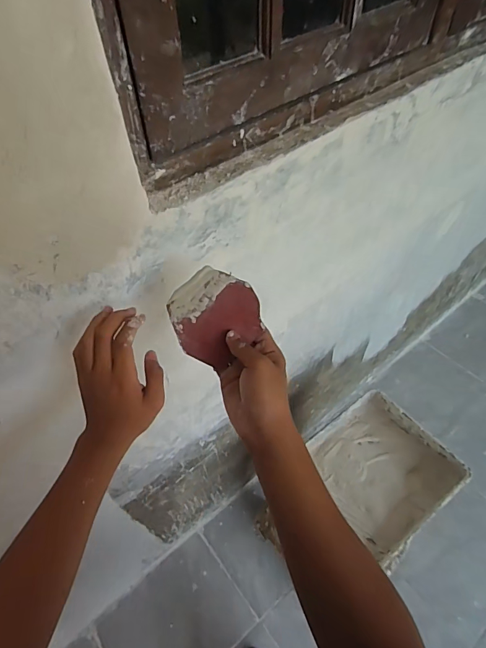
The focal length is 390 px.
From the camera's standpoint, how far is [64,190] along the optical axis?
0.342 m

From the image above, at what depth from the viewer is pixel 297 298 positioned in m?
0.762

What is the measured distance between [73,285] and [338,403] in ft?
3.978

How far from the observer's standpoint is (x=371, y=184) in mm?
691

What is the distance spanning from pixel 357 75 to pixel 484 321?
1390mm

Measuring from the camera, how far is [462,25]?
24.92 inches

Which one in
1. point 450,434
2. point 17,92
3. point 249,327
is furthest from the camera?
point 450,434

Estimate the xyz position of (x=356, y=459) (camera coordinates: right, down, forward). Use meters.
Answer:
(0.265, 0.317, 0.945)

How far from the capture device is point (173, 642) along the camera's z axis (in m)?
1.099

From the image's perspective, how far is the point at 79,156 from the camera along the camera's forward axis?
1.097ft

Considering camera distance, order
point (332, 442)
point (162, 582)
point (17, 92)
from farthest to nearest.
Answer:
point (162, 582), point (332, 442), point (17, 92)

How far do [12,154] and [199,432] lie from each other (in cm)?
69.3

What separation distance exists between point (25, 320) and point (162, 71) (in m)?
0.284

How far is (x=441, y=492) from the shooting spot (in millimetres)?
907

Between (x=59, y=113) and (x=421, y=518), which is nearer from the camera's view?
(x=59, y=113)

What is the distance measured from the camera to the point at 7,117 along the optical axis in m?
0.284

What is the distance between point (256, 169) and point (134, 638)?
1.291m

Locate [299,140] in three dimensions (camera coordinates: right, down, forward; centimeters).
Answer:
(7.3, -24.1, 52.0)

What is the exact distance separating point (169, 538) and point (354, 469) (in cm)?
59.0

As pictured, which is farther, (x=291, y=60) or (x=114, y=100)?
(x=291, y=60)

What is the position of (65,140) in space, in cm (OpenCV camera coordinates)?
(-14.9, -15.4, 32.0)

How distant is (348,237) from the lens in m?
0.759

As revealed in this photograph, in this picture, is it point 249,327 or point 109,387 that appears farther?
point 249,327
